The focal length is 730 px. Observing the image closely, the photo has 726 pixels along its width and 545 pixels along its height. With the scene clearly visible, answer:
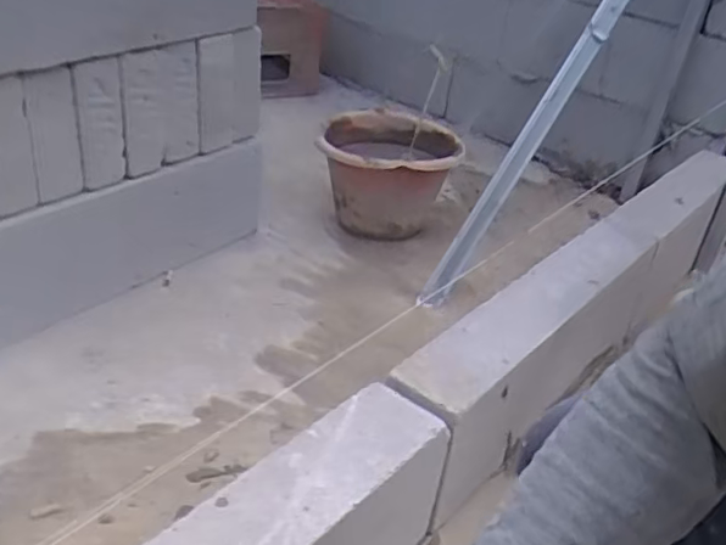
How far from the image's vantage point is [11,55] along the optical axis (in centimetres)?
116.8

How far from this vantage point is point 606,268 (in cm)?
110.1

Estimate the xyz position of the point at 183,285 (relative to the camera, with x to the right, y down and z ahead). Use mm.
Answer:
(-326, 23, 1316)

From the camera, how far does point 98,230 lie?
1166 millimetres

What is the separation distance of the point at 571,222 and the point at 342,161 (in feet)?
2.21

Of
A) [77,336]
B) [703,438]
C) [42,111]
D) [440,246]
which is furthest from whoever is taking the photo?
[440,246]

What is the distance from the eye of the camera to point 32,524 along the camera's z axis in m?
0.84

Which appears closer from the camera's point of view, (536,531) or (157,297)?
(536,531)

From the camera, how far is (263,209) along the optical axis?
1.52 m

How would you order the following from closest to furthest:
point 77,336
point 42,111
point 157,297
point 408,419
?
point 408,419 < point 42,111 < point 77,336 < point 157,297

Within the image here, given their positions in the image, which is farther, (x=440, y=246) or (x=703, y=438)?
(x=440, y=246)

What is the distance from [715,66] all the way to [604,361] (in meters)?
0.93

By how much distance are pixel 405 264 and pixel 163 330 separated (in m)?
0.48

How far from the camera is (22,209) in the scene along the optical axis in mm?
1041

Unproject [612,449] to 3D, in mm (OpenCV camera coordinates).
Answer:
(133, 94, 387)

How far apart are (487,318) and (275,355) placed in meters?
0.38

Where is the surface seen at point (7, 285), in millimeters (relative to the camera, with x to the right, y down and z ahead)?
(-530, 19, 1084)

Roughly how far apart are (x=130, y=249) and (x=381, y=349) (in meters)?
0.46

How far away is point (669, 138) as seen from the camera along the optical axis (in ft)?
6.04

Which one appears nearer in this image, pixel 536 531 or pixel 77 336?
pixel 536 531

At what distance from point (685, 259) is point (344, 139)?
0.74 metres

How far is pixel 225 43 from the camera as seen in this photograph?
49.66 inches

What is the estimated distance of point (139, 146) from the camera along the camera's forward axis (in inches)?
45.90
